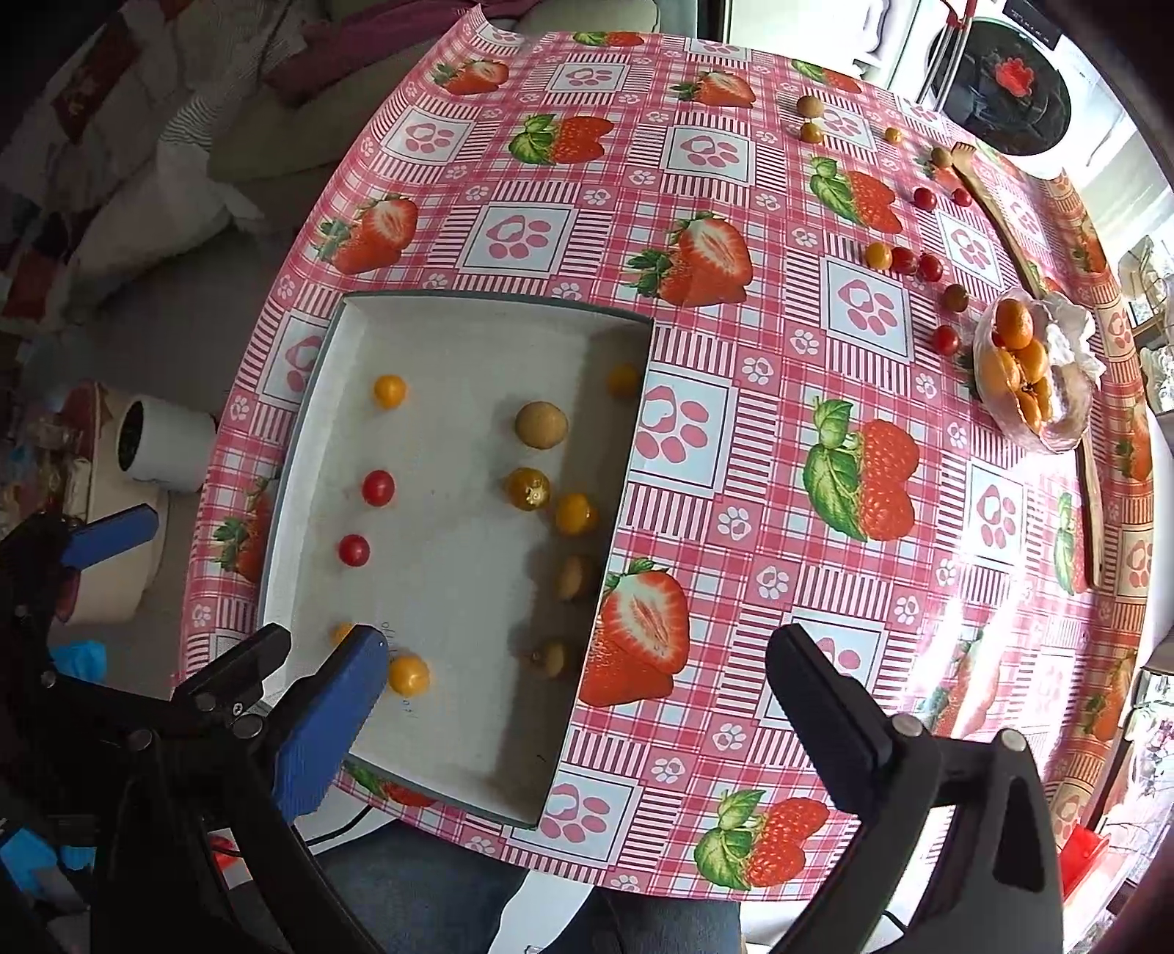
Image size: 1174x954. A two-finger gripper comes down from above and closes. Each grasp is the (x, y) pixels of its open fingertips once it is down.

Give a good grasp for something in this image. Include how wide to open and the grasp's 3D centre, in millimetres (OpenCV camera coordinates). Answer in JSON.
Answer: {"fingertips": [[511, 457], [580, 407]], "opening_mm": 48, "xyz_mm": [-17, -39, 255]}

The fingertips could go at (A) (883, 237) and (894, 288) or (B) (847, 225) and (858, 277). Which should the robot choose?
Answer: A

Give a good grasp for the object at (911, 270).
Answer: [[883, 241], [894, 284]]

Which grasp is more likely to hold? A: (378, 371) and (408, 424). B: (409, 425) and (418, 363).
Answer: A

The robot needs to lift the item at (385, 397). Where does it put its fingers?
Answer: [[376, 422], [412, 367]]

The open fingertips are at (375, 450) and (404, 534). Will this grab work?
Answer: Yes

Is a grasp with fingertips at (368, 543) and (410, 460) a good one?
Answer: No

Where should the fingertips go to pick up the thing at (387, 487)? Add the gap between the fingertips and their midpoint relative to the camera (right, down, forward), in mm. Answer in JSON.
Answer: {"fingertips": [[380, 524], [398, 458]], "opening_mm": 42, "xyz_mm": [-116, -6, 265]}

